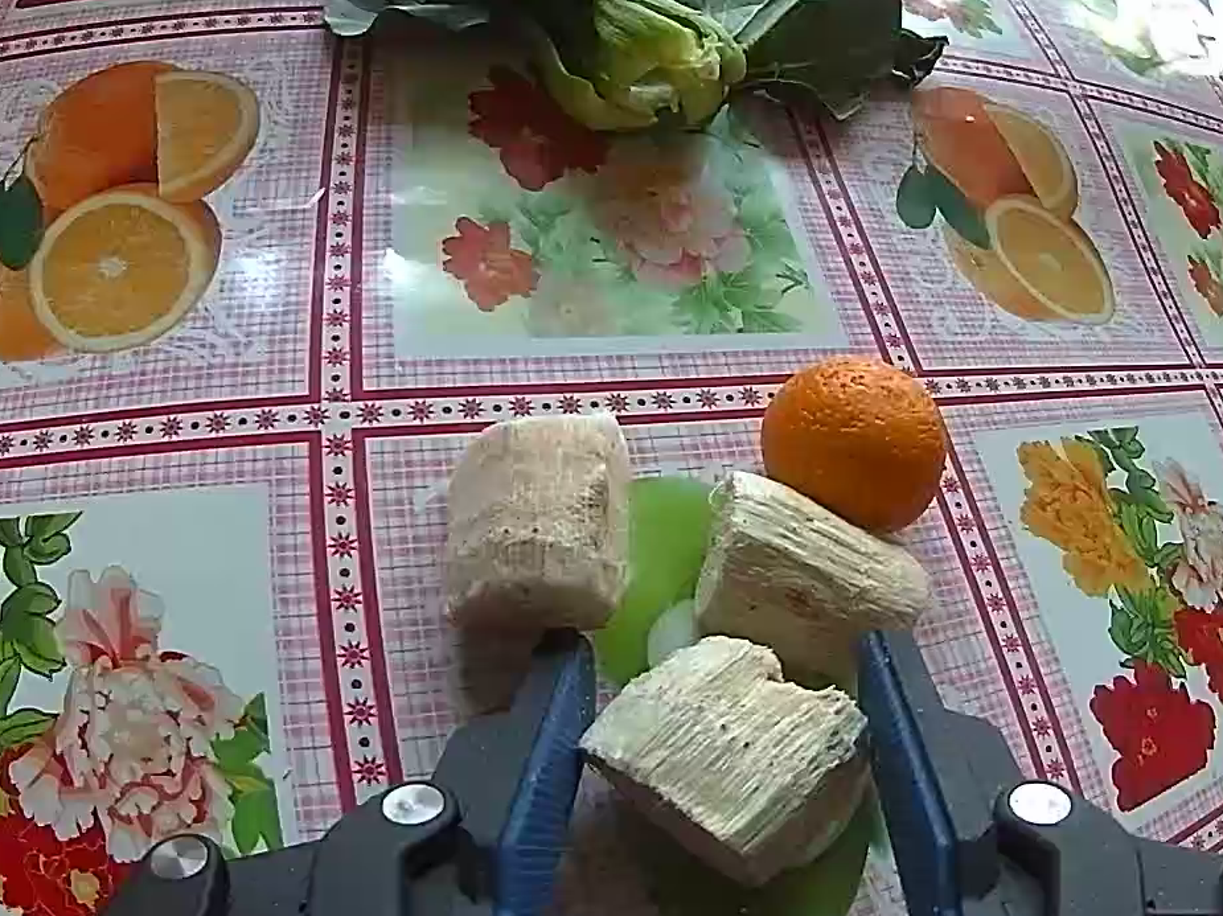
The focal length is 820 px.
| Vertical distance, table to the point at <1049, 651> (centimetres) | 0.0 |
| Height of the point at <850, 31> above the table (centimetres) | 2.4 |
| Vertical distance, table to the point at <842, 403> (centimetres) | 2.4 |
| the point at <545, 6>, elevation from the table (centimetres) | 2.2 |
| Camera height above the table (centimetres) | 13.0 |
